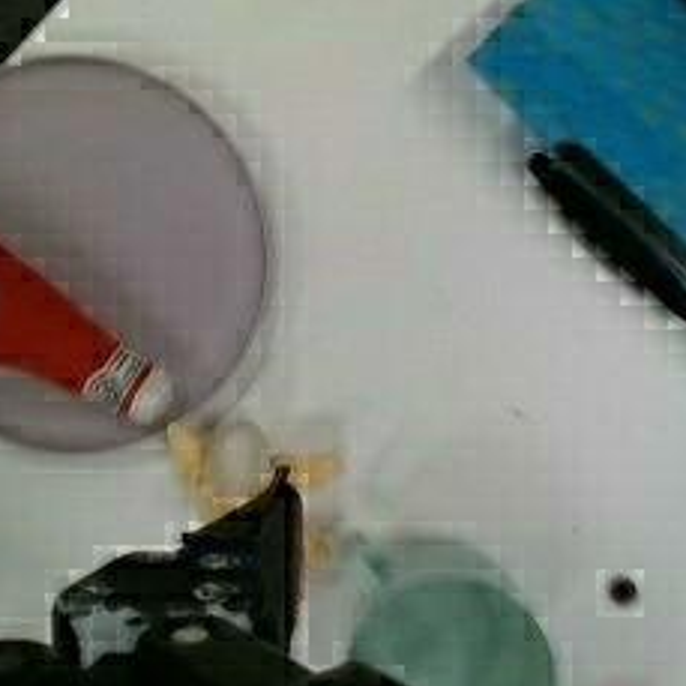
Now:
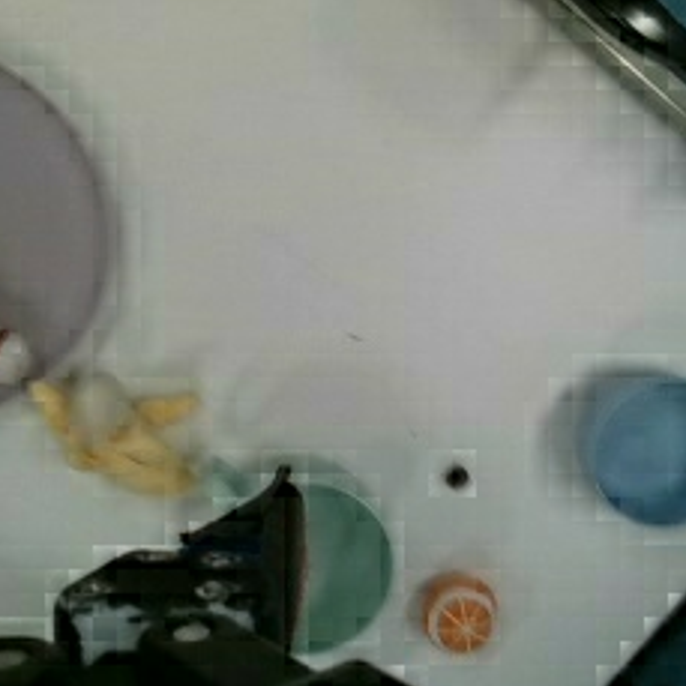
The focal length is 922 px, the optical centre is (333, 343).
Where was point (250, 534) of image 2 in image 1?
on the gripper
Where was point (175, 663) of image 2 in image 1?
on the gripper
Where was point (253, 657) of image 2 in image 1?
on the gripper
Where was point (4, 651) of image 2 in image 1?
on the gripper
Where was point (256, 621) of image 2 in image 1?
on the gripper
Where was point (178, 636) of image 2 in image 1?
on the gripper
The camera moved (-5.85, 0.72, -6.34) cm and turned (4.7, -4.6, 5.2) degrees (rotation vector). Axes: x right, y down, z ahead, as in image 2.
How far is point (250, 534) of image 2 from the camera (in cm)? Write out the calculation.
Same point in image 1: it moves with the camera, so can't triangulate
Estimated depth ~ 13.2 cm
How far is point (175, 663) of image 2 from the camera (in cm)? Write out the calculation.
Same point in image 1: it moves with the camera, so can't triangulate
Estimated depth ~ 9.6 cm
